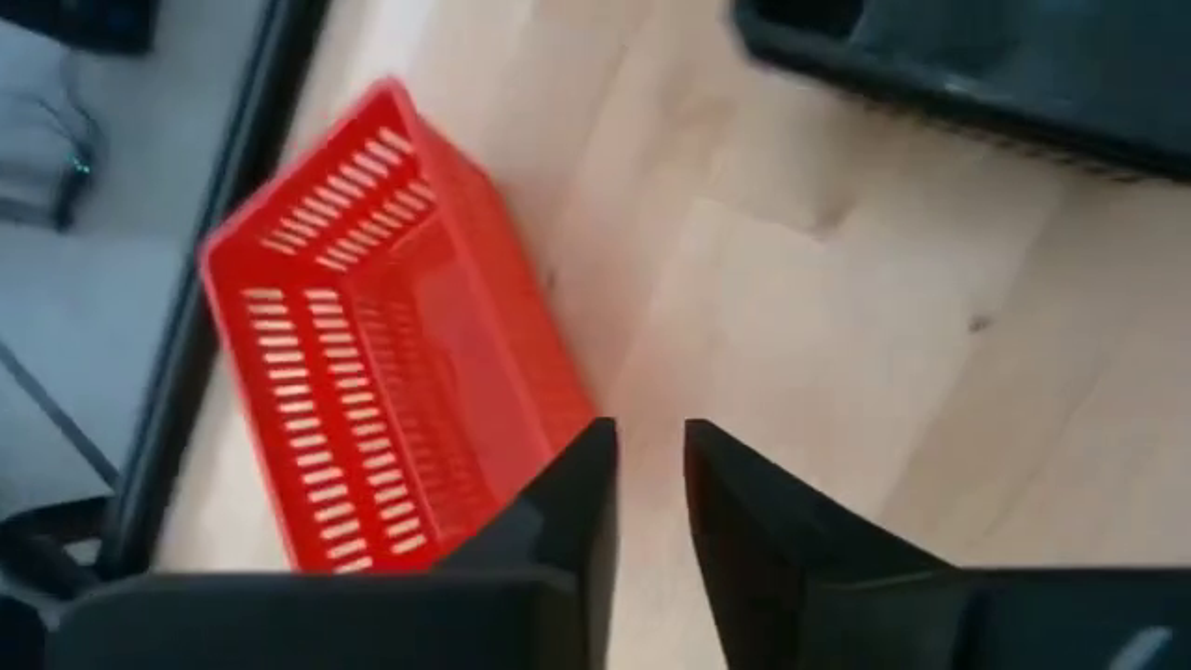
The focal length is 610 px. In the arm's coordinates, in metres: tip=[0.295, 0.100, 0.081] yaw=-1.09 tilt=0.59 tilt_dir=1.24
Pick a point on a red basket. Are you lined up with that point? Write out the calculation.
Red basket: pixel (415, 399)
Spot straight below the gripper: (751, 416)
Error right in the image ≈ -0.135 m
Error up in the image ≈ 0.005 m
Image right, in the arm's axes = (cos(yaw), sin(yaw)) = (cos(-1.09), sin(-1.09)) = (0.462, -0.887)
Image up, in the arm's axes = (-sin(yaw), cos(yaw)) = (0.887, 0.462)
Move = error right * image right + error up * image up = -0.135 * (0.462, -0.887) + 0.005 * (0.887, 0.462) = (-0.058, 0.122) m
Goal = tip + move = (0.295, 0.100) + (-0.058, 0.122) = (0.237, 0.222) m
Length of the move = sqrt((-0.058)^2 + 0.122^2) = 0.135 m
Lined up (within 0.02 m)? 0.135 >= 0.02, so no
